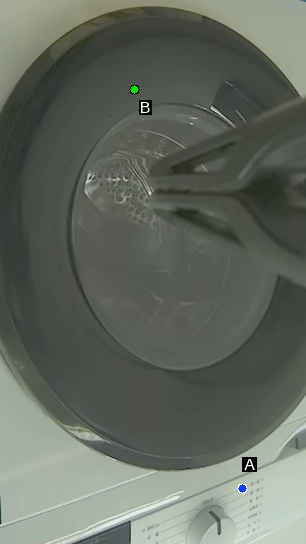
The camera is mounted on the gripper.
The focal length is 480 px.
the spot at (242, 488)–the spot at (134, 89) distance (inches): 17.4
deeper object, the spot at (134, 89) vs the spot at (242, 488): spot at (242, 488)
